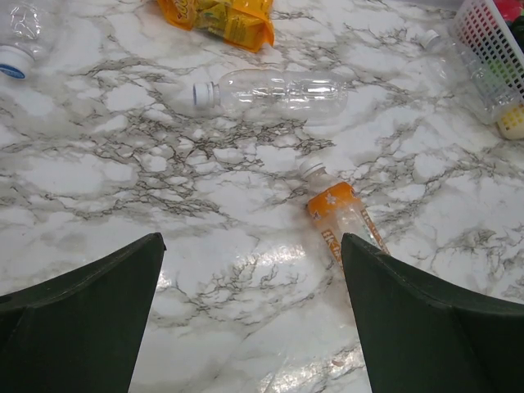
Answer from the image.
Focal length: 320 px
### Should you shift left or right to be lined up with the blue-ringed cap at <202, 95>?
left

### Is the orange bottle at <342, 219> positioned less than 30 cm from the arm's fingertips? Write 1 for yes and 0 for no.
1

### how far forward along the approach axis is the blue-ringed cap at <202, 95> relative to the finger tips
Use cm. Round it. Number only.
27

